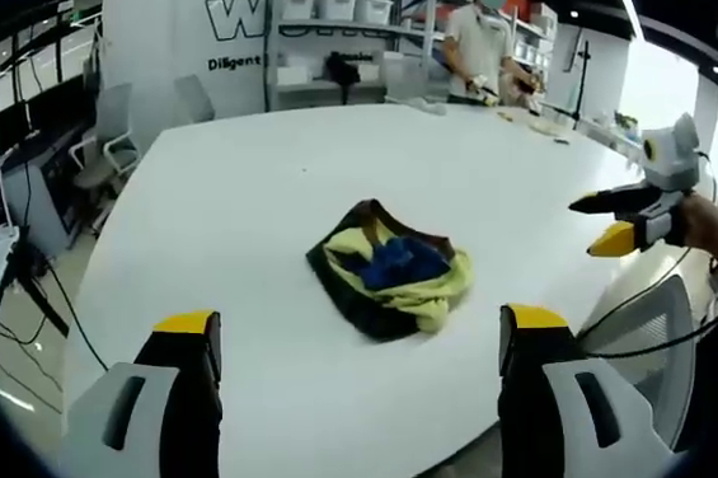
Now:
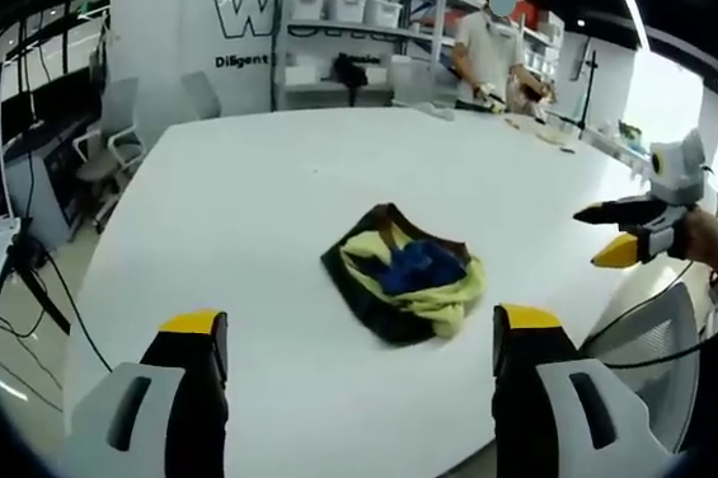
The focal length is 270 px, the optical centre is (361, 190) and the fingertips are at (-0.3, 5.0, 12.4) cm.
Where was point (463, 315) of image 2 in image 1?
[447, 310]
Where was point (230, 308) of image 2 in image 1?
[222, 308]
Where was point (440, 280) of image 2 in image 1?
[422, 275]
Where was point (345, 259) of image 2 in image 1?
[328, 256]
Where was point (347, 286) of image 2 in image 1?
[331, 282]
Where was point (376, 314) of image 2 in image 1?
[360, 310]
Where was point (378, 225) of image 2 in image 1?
[361, 222]
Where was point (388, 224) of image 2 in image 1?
[372, 220]
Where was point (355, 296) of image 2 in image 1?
[338, 293]
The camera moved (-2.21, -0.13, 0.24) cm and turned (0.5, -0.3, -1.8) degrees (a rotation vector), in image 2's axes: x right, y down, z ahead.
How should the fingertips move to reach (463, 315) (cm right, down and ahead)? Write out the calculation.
Same point in image 1: (447, 310)
Lens distortion: too large to triangulate
Depth ≈ 28.0 cm
Right of the camera ≈ 12.1 cm
Down from the camera ≈ 14.9 cm
From the fingertips = (right, down, depth) - fingertips = (12.1, 14.9, 28.0) - (-0.3, 5.0, 12.4) = (12.4, 9.9, 15.6) cm
Between the fingers? no
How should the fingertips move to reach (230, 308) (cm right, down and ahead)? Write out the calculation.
Same point in image 1: (222, 308)
Lens distortion: too large to triangulate
Depth ≈ 27.9 cm
Right of the camera ≈ -15.9 cm
Down from the camera ≈ 14.4 cm
From the fingertips = (right, down, depth) - fingertips = (-15.9, 14.4, 27.9) - (-0.3, 5.0, 12.4) = (-15.6, 9.4, 15.5) cm
Between the fingers? no
